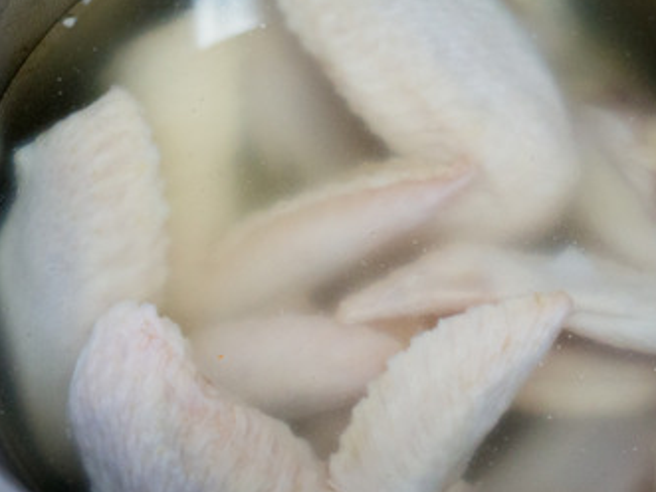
Distance of the pale chicken meat at (276,483) from the lens, in inches? Roughly is fine.
around 15in

